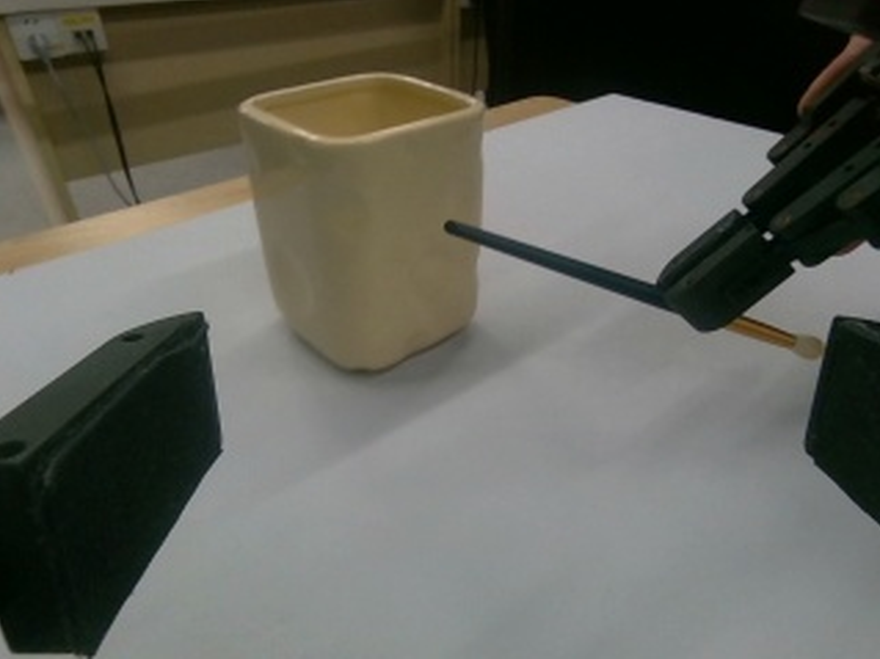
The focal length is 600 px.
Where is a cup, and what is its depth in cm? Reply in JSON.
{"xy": [362, 142], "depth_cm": 21.2}
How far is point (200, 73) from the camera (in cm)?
148.0
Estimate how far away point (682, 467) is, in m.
0.234
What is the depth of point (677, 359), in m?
0.288
